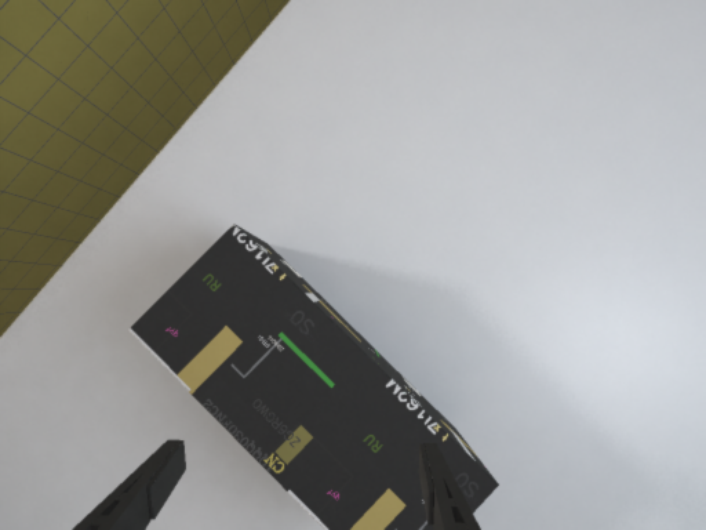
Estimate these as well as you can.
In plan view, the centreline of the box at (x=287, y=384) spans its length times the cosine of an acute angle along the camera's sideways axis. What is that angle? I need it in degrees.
44
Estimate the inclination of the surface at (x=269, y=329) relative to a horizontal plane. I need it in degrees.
0
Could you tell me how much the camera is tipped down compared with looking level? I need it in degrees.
86
